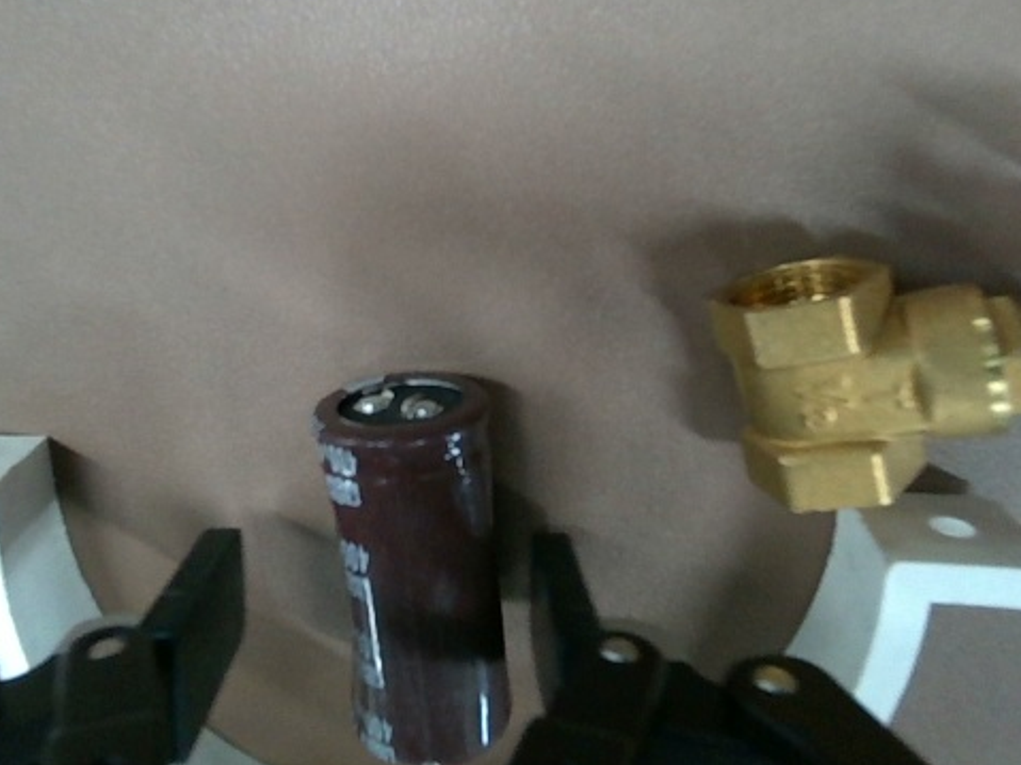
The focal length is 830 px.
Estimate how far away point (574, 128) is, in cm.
13.8
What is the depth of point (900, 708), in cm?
15.7
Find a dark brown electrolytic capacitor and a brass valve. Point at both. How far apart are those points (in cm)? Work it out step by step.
Dark brown electrolytic capacitor: at (401, 437), depth ≈ 12.6 cm
Brass valve: at (857, 369), depth ≈ 11.9 cm
Offset across the image ≈ 6.7 cm
Depth offset = 12.6 − 11.9 = 0.7 cm
Distance = √(offset across the image² + depth offset²) = √(6.7² + 0.7²) = 6.7 cm
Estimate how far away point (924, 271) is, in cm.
13.7
